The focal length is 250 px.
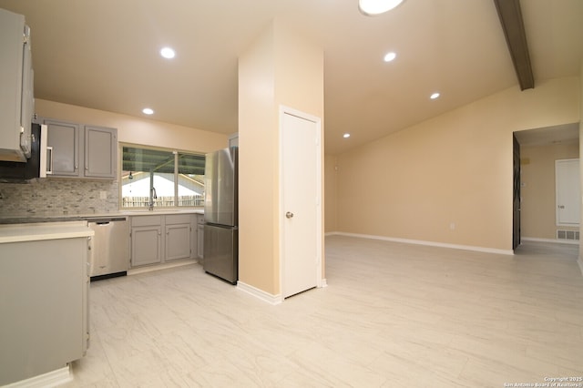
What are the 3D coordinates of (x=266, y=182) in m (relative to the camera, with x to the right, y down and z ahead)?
(-0.28, -0.13, 2.76)

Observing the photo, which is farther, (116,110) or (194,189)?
(194,189)

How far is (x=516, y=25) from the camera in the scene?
2973 mm

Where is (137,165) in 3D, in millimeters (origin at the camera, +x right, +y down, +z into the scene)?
(-2819, -524, 4551)

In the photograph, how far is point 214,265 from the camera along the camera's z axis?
140 inches

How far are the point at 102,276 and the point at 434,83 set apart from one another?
613 cm

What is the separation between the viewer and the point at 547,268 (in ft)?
13.0

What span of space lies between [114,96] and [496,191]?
701cm

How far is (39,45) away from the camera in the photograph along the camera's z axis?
2.67 meters

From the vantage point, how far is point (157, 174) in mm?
4746

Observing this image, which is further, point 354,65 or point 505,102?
point 505,102

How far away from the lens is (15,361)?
1.44 m

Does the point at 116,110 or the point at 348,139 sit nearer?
the point at 116,110

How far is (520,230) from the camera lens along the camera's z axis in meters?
6.43

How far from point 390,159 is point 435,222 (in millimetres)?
1948

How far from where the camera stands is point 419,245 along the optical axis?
19.6ft

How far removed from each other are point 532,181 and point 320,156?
6.80m

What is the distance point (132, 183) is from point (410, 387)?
15.8ft

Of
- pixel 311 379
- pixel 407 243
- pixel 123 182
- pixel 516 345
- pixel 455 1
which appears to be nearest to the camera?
pixel 311 379

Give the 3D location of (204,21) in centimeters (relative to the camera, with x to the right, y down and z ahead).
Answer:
(-90, -179, 259)

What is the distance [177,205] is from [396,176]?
535cm

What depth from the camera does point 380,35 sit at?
3.11 metres

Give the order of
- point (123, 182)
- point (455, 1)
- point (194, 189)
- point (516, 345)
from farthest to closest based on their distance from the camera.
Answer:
1. point (194, 189)
2. point (123, 182)
3. point (455, 1)
4. point (516, 345)
